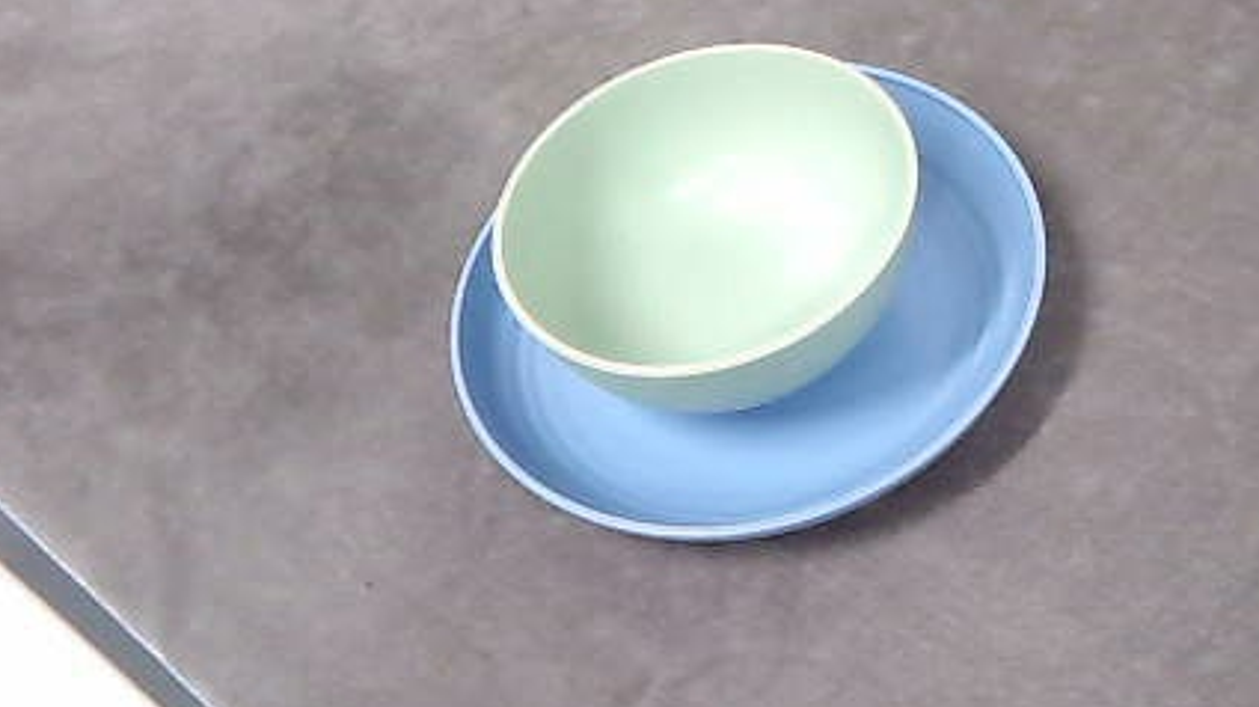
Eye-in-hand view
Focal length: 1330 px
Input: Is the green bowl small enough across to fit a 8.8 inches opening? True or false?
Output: True.
